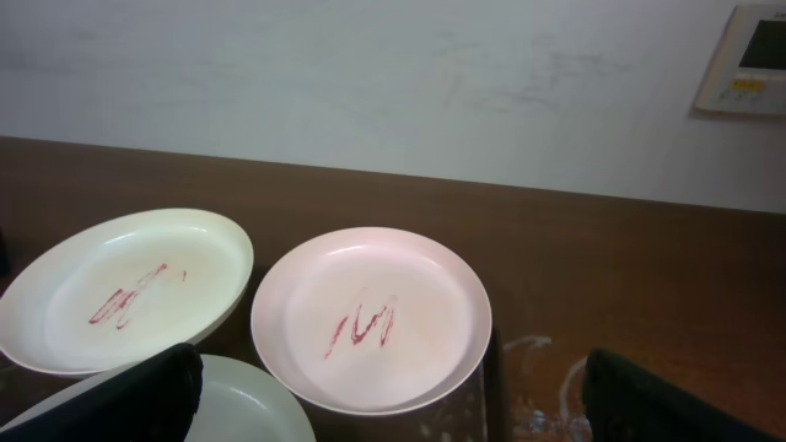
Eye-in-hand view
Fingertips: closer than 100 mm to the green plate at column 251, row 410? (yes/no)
no
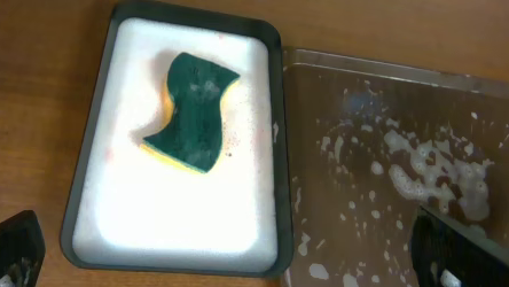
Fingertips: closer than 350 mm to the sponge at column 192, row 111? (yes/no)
yes
